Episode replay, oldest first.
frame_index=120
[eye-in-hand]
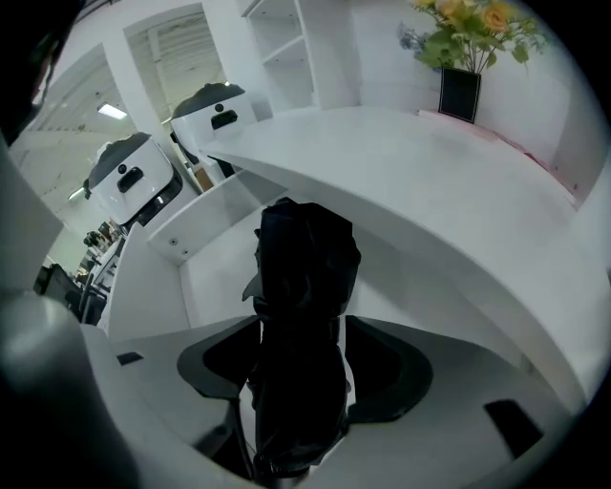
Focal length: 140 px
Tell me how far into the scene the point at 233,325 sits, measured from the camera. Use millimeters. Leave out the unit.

70

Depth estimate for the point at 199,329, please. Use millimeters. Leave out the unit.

59

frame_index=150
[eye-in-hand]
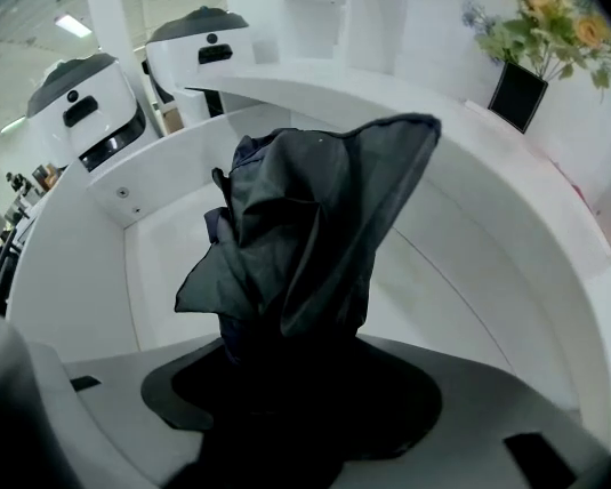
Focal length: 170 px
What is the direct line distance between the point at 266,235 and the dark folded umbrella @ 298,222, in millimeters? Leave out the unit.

16

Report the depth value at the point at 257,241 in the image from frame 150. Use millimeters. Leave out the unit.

78

